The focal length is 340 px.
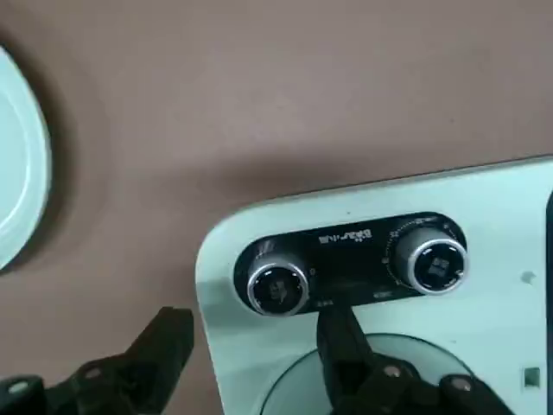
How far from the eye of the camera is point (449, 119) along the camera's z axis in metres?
0.231

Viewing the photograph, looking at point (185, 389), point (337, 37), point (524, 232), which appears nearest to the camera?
point (524, 232)

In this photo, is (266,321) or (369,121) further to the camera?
(369,121)

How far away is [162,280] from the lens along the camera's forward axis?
0.833ft

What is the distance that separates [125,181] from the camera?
0.240 meters

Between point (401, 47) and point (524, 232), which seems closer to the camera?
point (524, 232)

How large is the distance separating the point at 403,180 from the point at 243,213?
9.6 cm

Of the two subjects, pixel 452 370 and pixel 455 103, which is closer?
pixel 452 370

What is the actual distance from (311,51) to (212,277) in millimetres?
161

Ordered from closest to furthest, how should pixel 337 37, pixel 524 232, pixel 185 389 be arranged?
pixel 524 232 → pixel 337 37 → pixel 185 389

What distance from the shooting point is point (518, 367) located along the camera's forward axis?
207 millimetres

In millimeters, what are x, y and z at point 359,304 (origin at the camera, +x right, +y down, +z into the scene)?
(48, 56, 199)

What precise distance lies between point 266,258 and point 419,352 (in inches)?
4.21

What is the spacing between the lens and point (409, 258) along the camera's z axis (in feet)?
0.568

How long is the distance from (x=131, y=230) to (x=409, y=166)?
0.207 metres

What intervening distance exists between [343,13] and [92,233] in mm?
235

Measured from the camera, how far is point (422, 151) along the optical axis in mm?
235

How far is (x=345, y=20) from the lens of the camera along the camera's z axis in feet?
0.720

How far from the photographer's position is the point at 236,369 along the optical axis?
8.20 inches

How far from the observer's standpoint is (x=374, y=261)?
0.193 metres

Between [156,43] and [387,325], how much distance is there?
0.771 feet

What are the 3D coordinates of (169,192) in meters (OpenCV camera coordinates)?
(-0.079, -0.013, 0.241)

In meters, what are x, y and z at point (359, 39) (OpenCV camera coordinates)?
(0.053, -0.115, 0.222)
